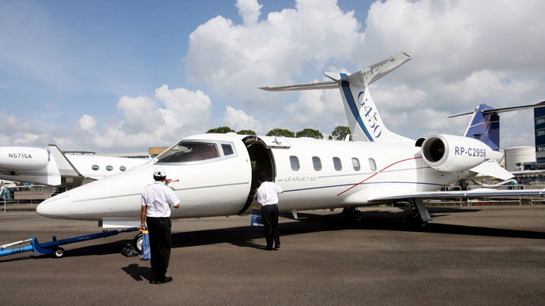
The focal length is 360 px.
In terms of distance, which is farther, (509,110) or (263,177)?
(509,110)

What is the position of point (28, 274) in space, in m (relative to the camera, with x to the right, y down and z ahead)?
(-3.99, 2.00, 5.86)

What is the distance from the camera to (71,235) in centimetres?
1028

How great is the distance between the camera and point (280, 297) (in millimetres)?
4641

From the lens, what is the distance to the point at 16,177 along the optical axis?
21.8m

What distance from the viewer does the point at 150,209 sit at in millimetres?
5363

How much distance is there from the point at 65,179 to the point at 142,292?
72.1ft

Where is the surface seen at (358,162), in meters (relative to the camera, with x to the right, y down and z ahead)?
(2.62, 0.27, 10.83)

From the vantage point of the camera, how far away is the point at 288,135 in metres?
56.3

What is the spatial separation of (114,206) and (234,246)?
2849 millimetres

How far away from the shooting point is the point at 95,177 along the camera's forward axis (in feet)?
75.8

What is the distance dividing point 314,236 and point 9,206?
74.1 ft

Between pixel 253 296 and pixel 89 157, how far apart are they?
22.8 metres

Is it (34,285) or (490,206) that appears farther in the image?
(490,206)

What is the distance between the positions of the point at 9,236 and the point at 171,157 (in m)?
6.54

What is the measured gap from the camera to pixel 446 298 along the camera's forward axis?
460 centimetres

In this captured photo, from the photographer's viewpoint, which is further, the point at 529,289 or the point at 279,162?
the point at 279,162

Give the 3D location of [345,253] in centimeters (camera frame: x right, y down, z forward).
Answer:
(152, 209, 742)

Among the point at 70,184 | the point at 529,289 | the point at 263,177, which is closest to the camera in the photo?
the point at 529,289

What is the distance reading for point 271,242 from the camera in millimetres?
7711

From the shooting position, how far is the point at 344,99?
20.2m

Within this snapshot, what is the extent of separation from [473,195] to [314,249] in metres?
4.86

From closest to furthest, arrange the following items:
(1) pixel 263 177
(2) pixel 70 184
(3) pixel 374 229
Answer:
(1) pixel 263 177 < (3) pixel 374 229 < (2) pixel 70 184
